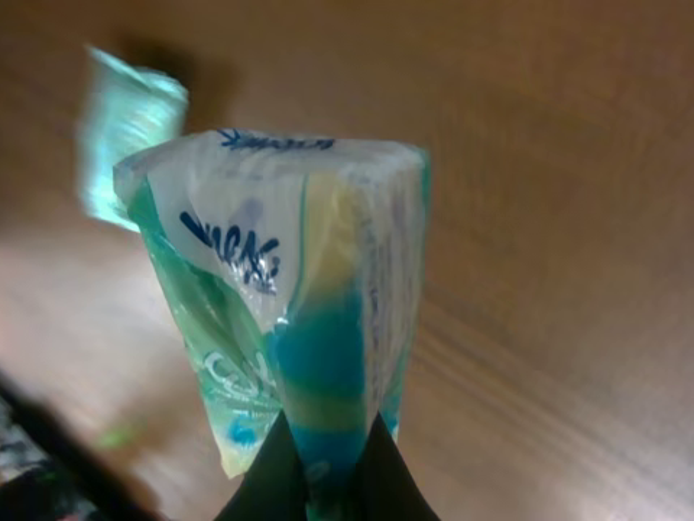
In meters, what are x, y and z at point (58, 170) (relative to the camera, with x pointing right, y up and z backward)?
(-0.299, 0.094, -0.471)

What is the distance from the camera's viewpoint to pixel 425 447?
319mm

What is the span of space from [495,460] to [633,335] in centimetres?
11.4

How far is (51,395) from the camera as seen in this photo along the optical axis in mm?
557

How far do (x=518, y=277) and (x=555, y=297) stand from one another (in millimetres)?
22

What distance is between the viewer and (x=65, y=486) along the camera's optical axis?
49.9cm

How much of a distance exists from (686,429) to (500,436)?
0.094 meters

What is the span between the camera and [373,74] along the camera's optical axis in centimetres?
29.3

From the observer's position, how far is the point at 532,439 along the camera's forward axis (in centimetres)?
28.4

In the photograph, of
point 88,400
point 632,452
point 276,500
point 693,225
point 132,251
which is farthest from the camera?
point 88,400

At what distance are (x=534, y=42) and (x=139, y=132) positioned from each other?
0.270 metres

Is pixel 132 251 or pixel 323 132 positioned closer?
pixel 323 132

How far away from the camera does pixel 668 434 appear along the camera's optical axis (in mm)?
250

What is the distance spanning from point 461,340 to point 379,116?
150 mm

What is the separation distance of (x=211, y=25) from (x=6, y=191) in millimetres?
361

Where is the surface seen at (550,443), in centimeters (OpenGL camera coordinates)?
(11.9, -10.7, -27.9)

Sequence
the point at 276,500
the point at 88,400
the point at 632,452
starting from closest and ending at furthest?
the point at 276,500 < the point at 632,452 < the point at 88,400

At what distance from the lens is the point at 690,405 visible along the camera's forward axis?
0.243 meters

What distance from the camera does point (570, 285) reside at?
26.0cm

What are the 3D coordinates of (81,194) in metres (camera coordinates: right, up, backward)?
(-0.267, 0.066, -0.458)

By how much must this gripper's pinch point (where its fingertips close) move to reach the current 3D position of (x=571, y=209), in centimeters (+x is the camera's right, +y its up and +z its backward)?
(12.4, 6.2, -15.9)

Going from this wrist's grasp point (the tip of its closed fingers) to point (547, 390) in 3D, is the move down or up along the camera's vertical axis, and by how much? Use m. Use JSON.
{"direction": "down", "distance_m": 0.040}

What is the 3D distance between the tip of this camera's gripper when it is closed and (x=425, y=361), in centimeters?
22.3

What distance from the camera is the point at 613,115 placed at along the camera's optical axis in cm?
23.8

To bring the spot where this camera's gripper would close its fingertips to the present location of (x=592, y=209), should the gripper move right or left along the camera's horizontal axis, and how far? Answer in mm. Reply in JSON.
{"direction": "right", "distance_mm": 132}

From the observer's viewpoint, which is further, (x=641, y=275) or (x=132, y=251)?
(x=132, y=251)
